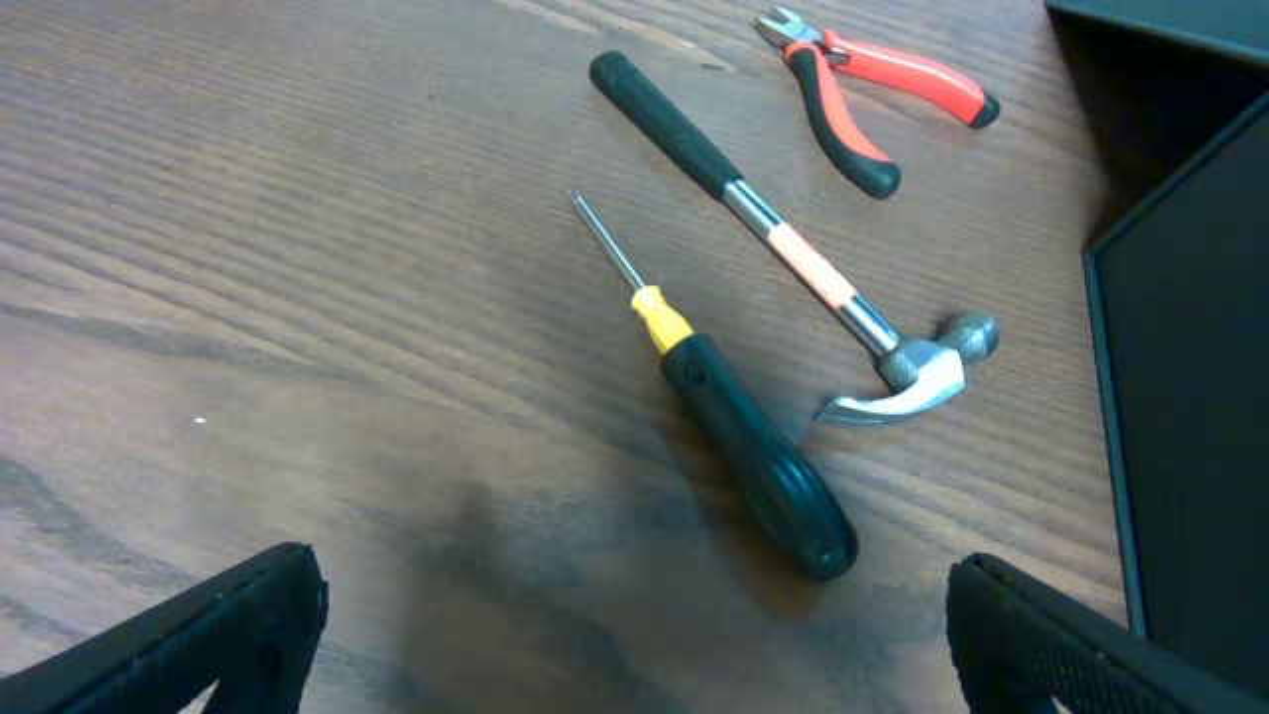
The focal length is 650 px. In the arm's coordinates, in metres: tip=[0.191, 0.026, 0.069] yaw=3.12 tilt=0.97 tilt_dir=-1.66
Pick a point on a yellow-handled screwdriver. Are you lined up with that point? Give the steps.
Yellow-handled screwdriver: at (778, 478)
Spot straight below the gripper: (603, 640)
Error right in the image ≈ 0.044 m
Error up in the image ≈ 0.039 m
Image right, in the arm's axes = (cos(yaw), sin(yaw)) = (cos(3.12), sin(3.12)) = (-1.000, 0.022)
Image up, in the arm's axes = (-sin(yaw), cos(yaw)) = (-0.022, -1.000)
Move = error right × image right + error up × image up = 0.044 × (-1.000, 0.022) + 0.039 × (-0.022, -1.000) = (-0.045, -0.038) m
Goal = tip + move = (0.191, 0.026) + (-0.045, -0.038) = (0.146, -0.012) m
Distance to move = √((-0.045)² + (-0.038)²) = 0.059 m
Lined up (within 0.02 m)? 0.059 ≥ 0.02, so no
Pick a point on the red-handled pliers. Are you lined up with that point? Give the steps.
Red-handled pliers: at (817, 50)
Spot straight below the gripper: (603, 640)
Error right in the image ≈ 0.082 m
Error up in the image ≈ 0.228 m
Image right, in the arm's axes = (cos(yaw), sin(yaw)) = (cos(3.12), sin(3.12)) = (-1.000, 0.022)
Image up, in the arm's axes = (-sin(yaw), cos(yaw)) = (-0.022, -1.000)
Move = error right × image right + error up × image up = 0.082 × (-1.000, 0.022) + 0.228 × (-0.022, -1.000) = (-0.087, -0.226) m
Goal = tip + move = (0.191, 0.026) + (-0.087, -0.226) = (0.104, -0.200) m
Distance to move = √((-0.087)² + (-0.226)²) = 0.242 m
Lined up (within 0.02 m)? 0.242 ≥ 0.02, so no
